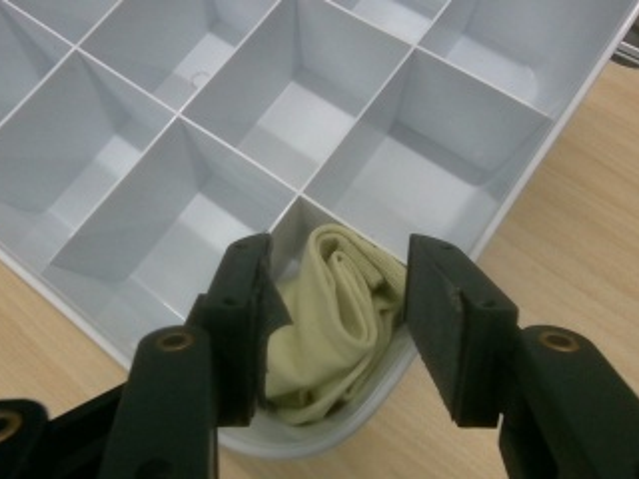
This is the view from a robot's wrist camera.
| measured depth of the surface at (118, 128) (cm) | 23.2 |
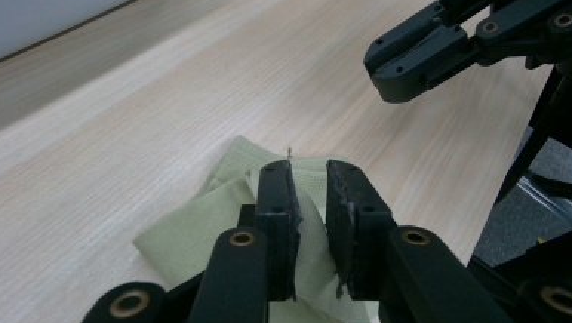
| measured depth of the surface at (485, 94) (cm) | 24.1 |
